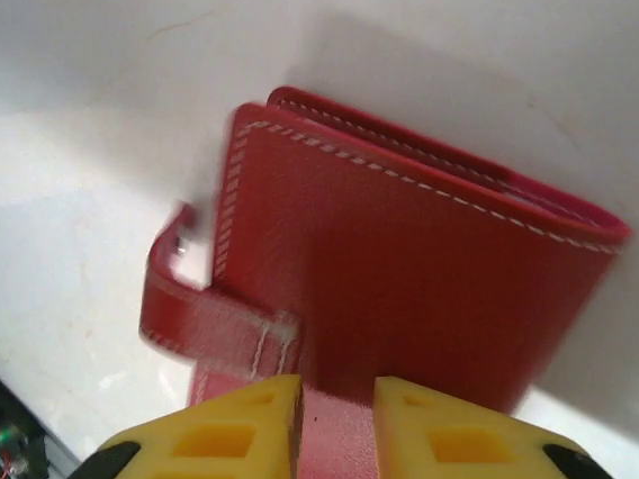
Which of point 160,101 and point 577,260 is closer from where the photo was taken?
point 577,260

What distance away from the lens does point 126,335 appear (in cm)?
19.3

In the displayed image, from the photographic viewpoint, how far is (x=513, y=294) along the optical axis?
7.5 cm

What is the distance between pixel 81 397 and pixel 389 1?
0.248 meters

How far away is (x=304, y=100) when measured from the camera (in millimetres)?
102

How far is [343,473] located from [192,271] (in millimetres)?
81

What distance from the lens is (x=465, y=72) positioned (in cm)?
8.5

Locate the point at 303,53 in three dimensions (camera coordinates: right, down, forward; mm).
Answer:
(-4, -44, 104)

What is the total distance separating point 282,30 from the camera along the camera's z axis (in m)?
0.106

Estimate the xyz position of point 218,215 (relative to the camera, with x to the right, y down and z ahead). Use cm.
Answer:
(-2.1, -0.5, 9.1)

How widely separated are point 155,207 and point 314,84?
78mm

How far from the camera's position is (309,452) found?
0.107 meters

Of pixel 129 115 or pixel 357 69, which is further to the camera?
pixel 129 115

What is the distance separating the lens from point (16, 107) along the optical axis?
0.189 metres

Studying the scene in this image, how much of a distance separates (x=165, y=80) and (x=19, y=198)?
0.421ft

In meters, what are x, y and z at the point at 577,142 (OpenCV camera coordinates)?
(0.047, -0.018, 0.078)

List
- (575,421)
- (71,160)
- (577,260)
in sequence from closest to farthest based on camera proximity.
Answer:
1. (577,260)
2. (575,421)
3. (71,160)

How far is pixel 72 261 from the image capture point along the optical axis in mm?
201

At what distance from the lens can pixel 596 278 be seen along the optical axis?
0.236 feet

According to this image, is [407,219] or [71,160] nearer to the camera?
[407,219]

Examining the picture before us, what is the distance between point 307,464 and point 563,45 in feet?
0.349

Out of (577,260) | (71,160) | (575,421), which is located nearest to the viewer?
(577,260)

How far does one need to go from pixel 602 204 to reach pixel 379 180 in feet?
0.135
